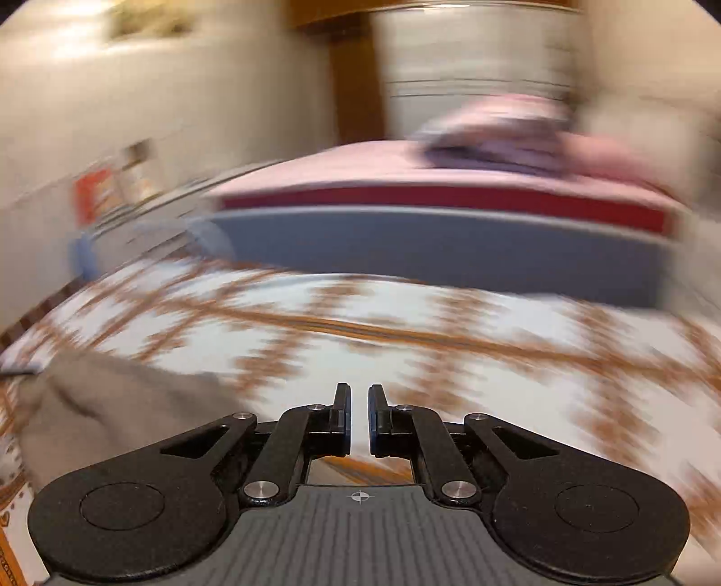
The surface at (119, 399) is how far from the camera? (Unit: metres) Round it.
0.3

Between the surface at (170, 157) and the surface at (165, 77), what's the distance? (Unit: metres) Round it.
0.8

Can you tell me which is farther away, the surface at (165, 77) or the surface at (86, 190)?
surface at (165, 77)

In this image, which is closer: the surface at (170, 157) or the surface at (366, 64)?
surface at (170, 157)

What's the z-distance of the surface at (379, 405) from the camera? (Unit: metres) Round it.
0.1

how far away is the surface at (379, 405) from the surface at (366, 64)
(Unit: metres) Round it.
4.5

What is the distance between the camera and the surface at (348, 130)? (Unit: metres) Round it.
4.0

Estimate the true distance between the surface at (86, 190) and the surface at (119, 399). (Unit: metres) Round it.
2.2

